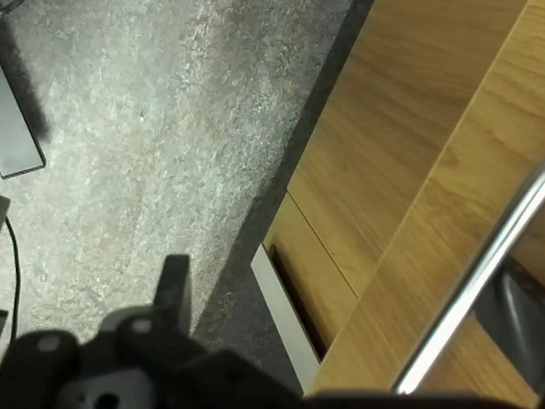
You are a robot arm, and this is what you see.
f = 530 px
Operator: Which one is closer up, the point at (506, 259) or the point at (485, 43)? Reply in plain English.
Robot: I'd say the point at (506, 259).
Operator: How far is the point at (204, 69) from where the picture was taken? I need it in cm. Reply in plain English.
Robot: Roughly 86.1 centimeters.
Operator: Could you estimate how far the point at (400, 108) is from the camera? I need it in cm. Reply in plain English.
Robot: It's roughly 66.3 centimeters from the lens.
